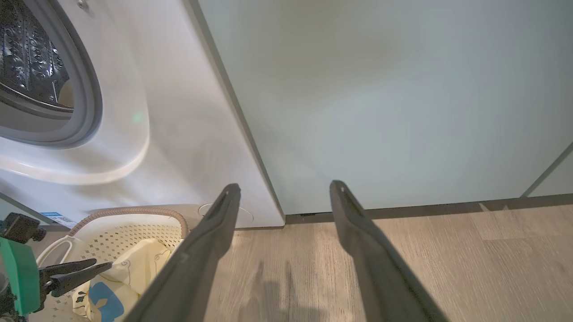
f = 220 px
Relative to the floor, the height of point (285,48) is 39.8 cm.
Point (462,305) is 0.0 cm above the floor.
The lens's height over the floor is 47.3 cm.
